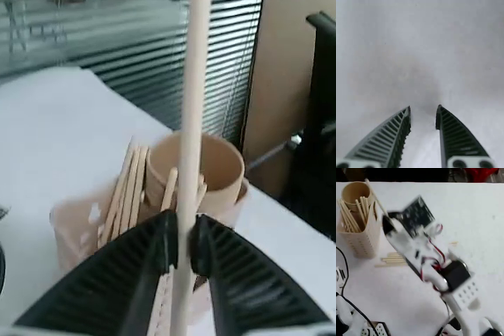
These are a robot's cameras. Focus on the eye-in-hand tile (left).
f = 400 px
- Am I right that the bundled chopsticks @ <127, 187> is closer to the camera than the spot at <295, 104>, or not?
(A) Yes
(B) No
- A
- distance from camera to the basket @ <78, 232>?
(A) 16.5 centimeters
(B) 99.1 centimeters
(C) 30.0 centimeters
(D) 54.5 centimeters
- C
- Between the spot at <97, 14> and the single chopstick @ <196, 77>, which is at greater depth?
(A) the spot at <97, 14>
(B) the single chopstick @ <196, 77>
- A
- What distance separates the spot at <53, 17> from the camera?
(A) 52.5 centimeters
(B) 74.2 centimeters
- B
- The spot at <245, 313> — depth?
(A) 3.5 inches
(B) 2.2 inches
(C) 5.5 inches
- A
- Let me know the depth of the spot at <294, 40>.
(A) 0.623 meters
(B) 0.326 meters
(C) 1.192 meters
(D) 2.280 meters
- C
